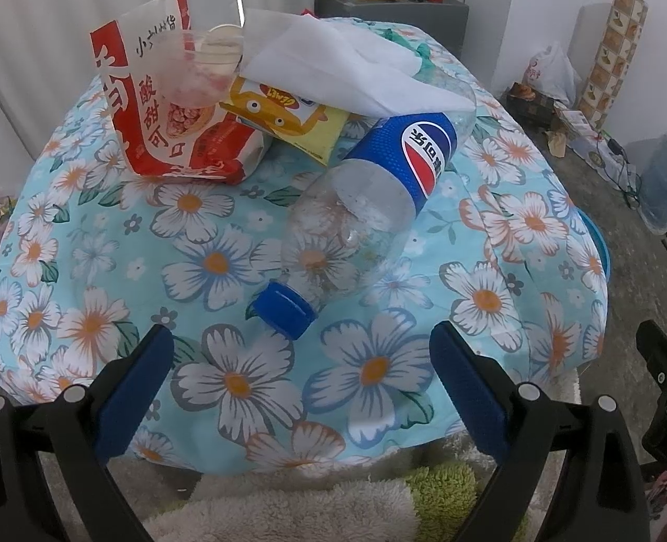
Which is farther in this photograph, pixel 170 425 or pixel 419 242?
pixel 419 242

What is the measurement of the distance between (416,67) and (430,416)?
0.822ft

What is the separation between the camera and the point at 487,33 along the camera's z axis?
0.976m

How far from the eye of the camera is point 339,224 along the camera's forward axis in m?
0.174

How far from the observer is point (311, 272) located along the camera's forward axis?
203mm

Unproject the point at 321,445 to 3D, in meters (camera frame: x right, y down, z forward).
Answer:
(-0.004, 0.092, 0.150)

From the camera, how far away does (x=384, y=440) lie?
0.154 m

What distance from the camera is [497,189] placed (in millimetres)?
254

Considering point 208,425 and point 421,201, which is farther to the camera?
point 421,201

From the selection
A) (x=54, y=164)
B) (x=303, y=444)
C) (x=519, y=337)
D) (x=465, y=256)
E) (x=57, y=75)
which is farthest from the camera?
(x=57, y=75)

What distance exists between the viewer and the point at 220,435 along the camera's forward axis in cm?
15.2

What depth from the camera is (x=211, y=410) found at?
15.7cm

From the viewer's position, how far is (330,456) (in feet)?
0.490

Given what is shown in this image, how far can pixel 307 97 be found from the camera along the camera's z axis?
7.24 inches

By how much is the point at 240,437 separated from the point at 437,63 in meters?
0.494

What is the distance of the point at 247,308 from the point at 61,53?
132.0cm

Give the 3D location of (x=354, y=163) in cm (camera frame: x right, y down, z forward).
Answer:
(1.3, -6.1, 17.6)

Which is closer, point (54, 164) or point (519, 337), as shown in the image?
point (519, 337)

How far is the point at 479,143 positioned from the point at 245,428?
319mm

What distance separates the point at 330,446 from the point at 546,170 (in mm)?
320

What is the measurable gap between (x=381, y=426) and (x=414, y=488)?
0.058m

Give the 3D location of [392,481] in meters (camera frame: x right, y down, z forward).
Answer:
(0.039, 0.128, 0.163)

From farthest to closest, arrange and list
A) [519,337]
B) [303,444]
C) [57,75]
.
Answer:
1. [57,75]
2. [519,337]
3. [303,444]
